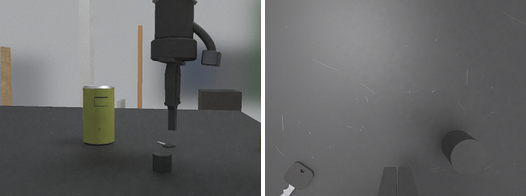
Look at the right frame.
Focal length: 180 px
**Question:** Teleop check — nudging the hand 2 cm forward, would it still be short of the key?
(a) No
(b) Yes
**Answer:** (b) Yes

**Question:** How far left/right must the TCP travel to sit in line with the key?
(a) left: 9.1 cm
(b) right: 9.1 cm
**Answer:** (a) left: 9.1 cm

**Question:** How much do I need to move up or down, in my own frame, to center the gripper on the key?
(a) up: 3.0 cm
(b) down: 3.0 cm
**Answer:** (b) down: 3.0 cm

